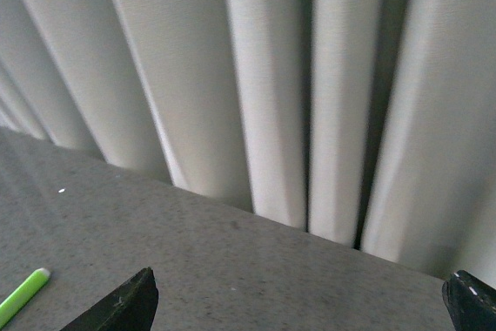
Aligning the claw with the green marker in the gripper frame takes 25.6 cm left and 18.6 cm down.
The axial distance from the jaws to the green marker is 17.6 cm.
